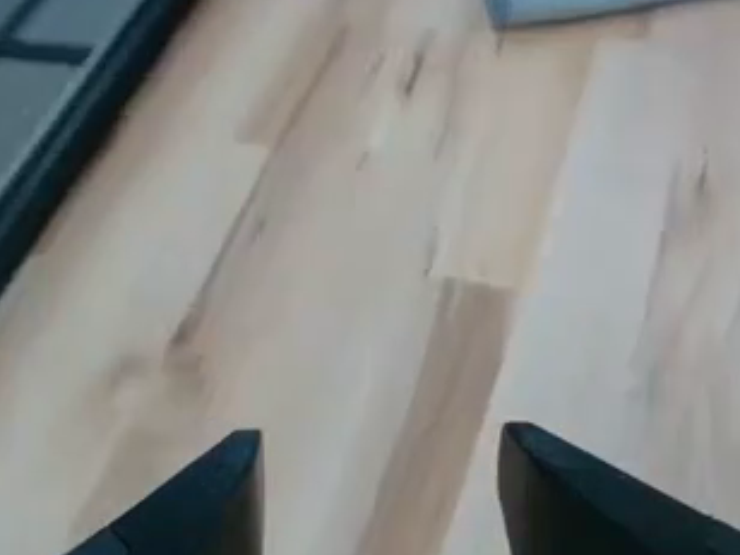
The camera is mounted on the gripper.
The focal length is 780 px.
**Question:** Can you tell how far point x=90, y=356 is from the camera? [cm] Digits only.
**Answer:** 32.0

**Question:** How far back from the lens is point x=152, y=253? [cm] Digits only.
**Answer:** 34.8

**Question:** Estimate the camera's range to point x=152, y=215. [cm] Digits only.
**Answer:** 36.3

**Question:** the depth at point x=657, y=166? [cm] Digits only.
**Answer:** 33.0

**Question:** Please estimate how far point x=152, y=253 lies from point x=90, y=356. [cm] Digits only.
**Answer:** 5.6

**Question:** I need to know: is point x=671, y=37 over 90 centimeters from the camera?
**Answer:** no

